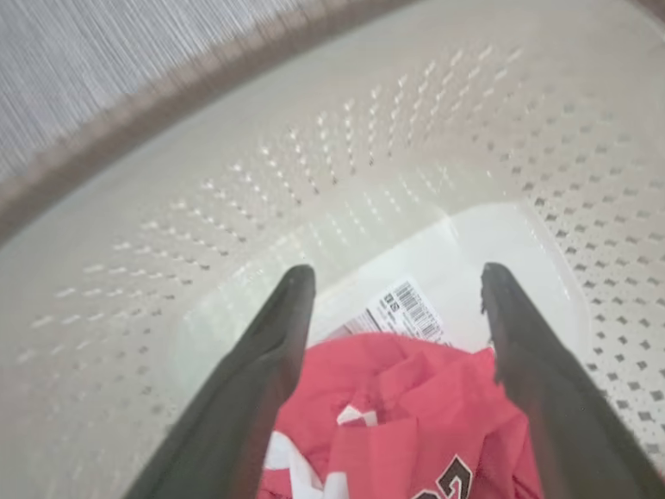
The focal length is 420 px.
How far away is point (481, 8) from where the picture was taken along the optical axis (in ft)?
0.422

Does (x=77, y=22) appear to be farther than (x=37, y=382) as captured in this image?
Yes

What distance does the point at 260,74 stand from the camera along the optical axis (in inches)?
5.09

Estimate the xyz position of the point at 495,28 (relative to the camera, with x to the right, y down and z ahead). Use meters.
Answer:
(0.057, -0.079, 0.138)

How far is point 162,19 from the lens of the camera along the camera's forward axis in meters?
0.282

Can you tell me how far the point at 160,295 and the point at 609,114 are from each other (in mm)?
226

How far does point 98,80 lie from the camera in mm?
281

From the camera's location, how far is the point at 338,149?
0.208 metres

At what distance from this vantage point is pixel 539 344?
0.245 feet

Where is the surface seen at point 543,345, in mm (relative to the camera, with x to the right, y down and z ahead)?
(39, 18, 74)

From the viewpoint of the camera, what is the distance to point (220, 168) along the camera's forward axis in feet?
0.547

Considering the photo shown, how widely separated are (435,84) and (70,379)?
201 mm

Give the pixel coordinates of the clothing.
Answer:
(396, 437)

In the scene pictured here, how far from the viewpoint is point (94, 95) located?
0.923 feet

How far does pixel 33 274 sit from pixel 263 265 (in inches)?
5.32

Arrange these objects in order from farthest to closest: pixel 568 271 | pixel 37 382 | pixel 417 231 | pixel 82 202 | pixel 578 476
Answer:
pixel 417 231 → pixel 568 271 → pixel 37 382 → pixel 82 202 → pixel 578 476

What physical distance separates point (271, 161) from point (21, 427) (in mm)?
139

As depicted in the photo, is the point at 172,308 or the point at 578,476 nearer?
the point at 578,476
